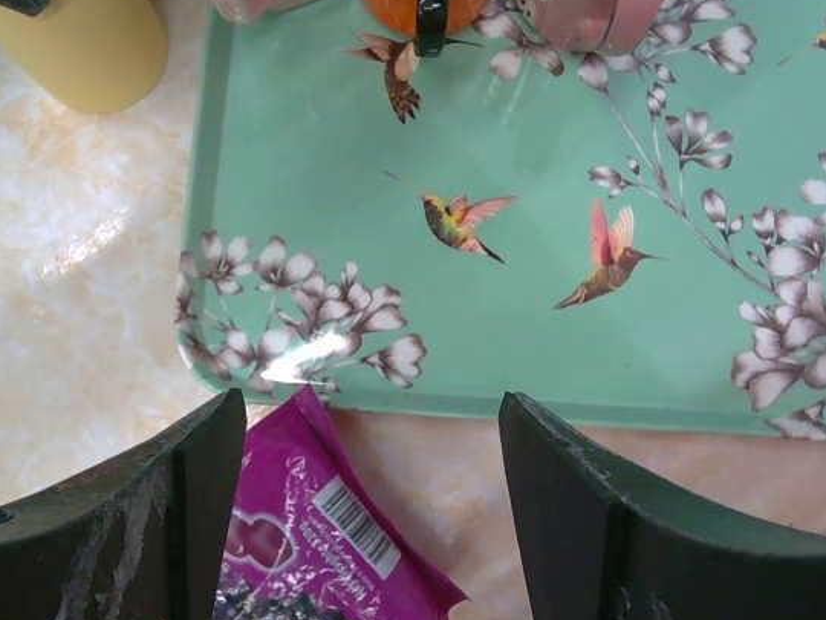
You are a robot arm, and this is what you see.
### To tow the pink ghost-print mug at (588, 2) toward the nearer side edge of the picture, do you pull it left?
no

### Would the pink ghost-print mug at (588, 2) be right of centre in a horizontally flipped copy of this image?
no

